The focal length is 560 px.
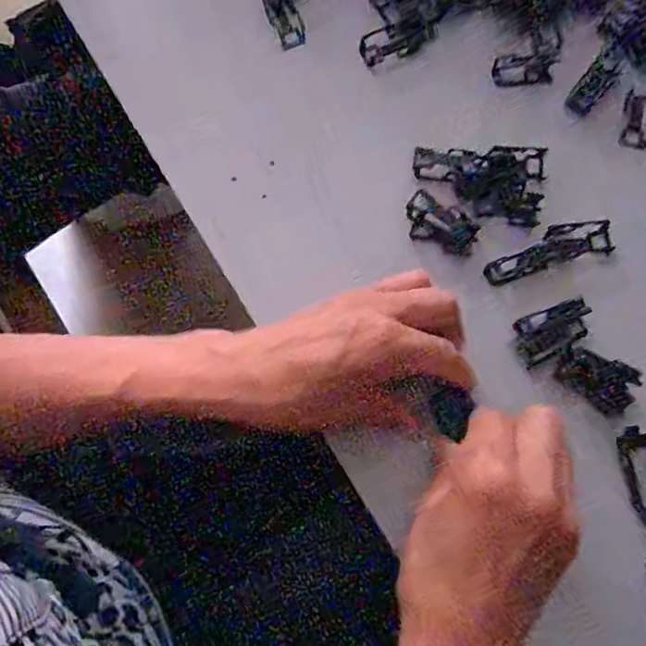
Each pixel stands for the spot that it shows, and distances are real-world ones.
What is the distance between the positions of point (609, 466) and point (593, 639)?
93 millimetres

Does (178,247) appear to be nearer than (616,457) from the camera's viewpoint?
No

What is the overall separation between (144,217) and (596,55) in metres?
0.501

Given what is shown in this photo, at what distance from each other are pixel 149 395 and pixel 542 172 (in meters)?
0.273

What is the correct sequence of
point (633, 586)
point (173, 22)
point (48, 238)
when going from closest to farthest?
point (633, 586), point (48, 238), point (173, 22)

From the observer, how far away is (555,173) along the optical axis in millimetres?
358

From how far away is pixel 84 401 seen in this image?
0.281 metres

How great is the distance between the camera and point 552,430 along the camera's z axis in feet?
0.871

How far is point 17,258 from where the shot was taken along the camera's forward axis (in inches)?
25.50

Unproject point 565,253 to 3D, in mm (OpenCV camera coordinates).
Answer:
(149, -43, 345)

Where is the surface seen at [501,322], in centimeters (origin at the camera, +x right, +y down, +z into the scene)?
(10.5, 0.0, 33.2)

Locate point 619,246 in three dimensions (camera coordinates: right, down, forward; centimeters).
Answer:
(18.2, -4.7, 34.4)

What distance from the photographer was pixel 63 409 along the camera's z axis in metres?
0.280

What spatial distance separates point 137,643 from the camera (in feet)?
1.112

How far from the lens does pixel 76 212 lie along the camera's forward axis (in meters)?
0.649

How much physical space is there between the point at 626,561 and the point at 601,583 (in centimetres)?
1.8

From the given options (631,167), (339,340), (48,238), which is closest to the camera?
(339,340)

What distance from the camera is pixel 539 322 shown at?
329 mm

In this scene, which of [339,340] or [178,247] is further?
[178,247]

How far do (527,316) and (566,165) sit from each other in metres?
0.109

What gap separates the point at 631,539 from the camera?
312 mm

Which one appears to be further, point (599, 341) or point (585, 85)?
point (585, 85)

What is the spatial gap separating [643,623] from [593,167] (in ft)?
0.876
